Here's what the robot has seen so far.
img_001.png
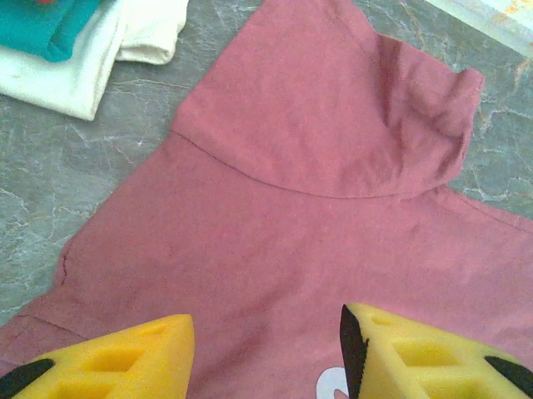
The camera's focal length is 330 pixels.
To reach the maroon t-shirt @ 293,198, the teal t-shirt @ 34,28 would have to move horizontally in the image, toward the right.
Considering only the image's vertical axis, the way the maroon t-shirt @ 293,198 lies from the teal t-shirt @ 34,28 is down.
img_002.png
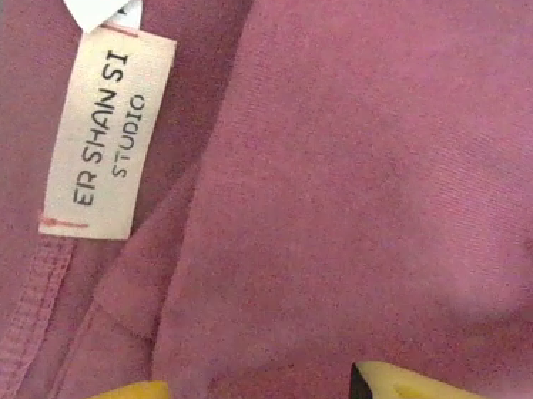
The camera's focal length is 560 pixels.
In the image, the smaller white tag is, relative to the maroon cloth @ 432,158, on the left.
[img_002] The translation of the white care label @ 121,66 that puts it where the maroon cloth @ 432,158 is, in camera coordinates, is 2.3 inches to the right, 0.6 inches down and 0.3 inches forward.
